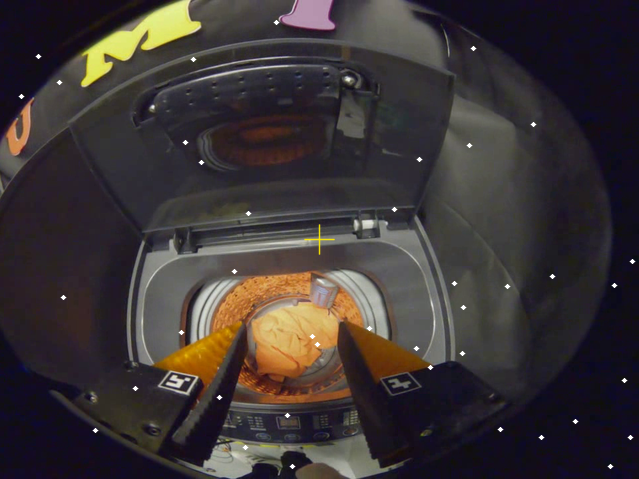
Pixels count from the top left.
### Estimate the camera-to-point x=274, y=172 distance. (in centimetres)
20.2 centimetres

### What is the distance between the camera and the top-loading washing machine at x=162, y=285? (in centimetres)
22.3 centimetres

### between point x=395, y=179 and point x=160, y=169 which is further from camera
point x=395, y=179

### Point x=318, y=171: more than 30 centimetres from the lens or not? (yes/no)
no

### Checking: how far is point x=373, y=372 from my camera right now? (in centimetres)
7.9 centimetres

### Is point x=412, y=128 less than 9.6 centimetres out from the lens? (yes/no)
no

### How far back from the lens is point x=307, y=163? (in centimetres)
19.9 centimetres

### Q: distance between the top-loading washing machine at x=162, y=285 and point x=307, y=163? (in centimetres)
25.4 centimetres

